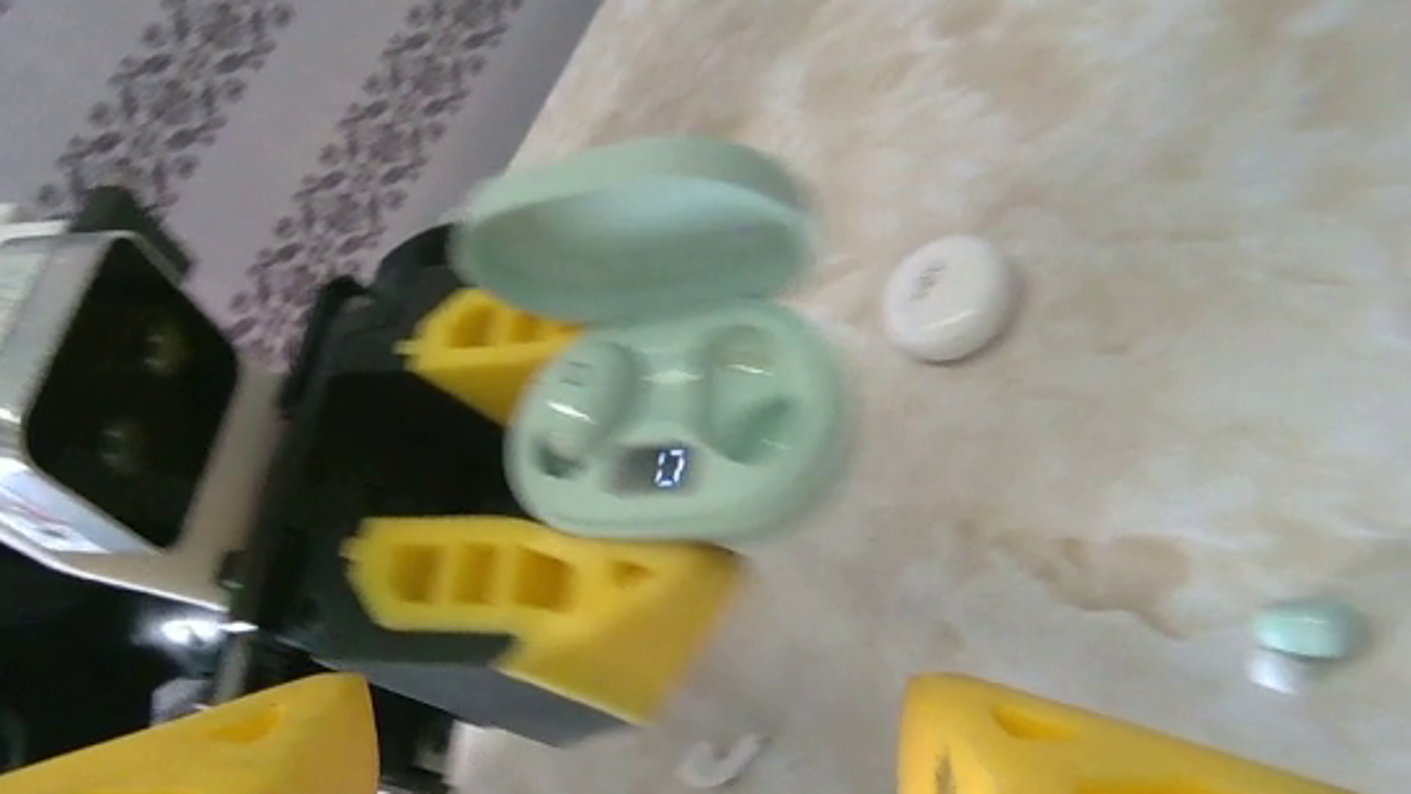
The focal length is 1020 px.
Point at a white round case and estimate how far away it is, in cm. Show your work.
Location: (952, 296)
Edges: (882, 300), (1014, 300)
Span in the image = 1014 − 882 = 132 px
Actual span ≈ 4.8 cm
Depth = focal length × actual span / span in the image = 1020 × 4.8 / 132 = 37.1 cm
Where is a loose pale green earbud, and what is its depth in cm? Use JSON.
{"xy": [1303, 627], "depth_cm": 25.5}
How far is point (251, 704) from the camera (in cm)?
8.4
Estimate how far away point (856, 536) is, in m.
0.369
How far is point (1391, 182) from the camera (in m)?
0.297
